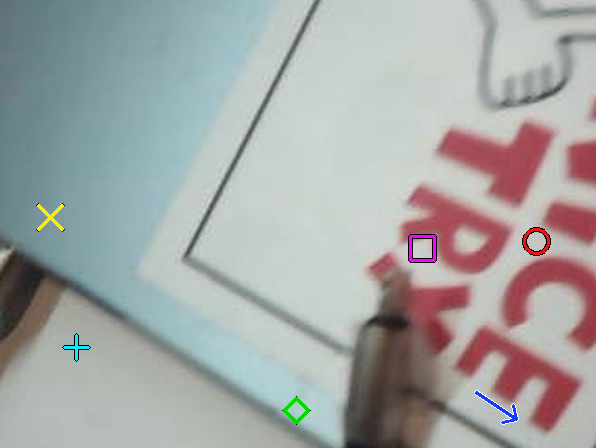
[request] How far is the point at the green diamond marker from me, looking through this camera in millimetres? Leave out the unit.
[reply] 130
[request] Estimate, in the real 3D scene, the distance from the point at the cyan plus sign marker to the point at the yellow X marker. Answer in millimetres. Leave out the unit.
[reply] 32
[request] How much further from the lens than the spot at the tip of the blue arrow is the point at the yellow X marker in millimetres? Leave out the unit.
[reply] 51
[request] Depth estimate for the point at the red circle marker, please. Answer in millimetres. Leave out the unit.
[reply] 121
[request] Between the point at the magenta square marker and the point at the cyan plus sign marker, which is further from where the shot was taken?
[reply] point at the cyan plus sign marker
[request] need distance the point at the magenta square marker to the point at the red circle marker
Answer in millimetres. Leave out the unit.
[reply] 17
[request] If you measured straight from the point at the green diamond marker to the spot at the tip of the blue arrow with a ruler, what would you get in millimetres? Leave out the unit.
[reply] 34
